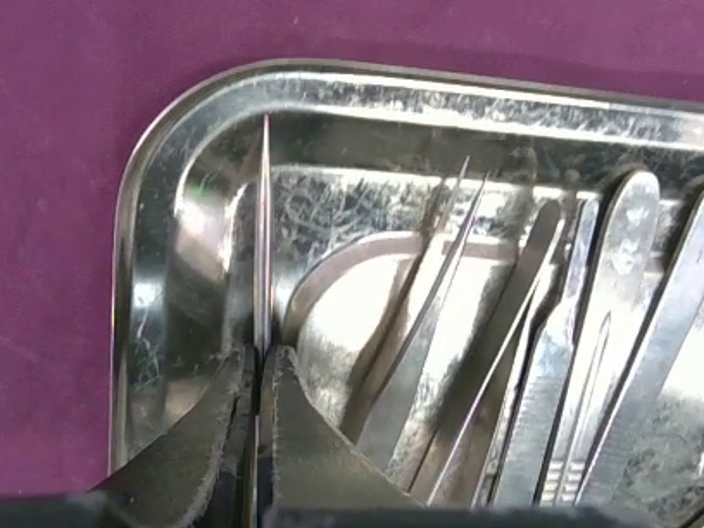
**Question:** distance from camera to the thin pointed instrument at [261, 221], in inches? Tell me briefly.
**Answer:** 5.4 inches.

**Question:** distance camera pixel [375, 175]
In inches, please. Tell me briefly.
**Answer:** I'd estimate 5.4 inches.

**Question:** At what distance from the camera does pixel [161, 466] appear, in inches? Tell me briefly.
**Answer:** Approximately 3.2 inches.

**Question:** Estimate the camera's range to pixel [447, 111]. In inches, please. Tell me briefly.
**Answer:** Approximately 5.3 inches.

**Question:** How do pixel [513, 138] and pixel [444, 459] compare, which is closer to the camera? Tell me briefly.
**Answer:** Looks like pixel [513, 138].

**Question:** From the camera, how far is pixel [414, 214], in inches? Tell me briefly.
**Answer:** 5.6 inches or so.

